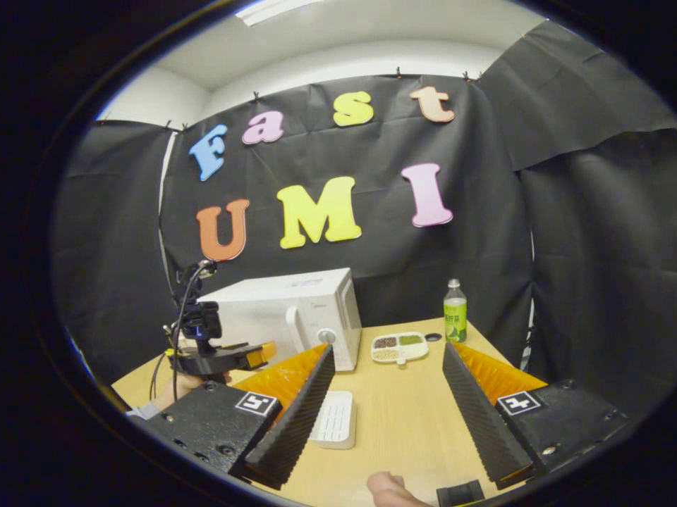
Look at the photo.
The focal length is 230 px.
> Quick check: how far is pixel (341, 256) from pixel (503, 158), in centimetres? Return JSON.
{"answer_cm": 81.8}
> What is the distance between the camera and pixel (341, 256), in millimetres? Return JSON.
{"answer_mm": 888}
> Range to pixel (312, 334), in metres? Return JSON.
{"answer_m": 0.496}
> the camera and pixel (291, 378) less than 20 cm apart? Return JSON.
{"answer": true}
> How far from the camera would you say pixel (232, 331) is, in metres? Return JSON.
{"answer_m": 0.532}
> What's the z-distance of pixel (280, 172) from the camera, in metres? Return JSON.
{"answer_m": 0.932}
